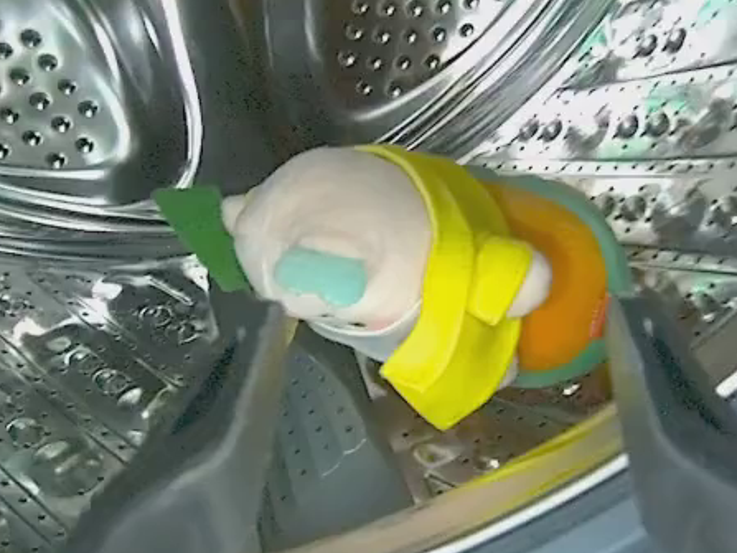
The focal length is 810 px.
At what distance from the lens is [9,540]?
0.204 m

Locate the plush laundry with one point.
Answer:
(408, 274)

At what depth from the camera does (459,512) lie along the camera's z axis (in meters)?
0.215

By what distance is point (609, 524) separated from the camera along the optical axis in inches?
7.72

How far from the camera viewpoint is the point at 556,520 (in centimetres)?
20.4
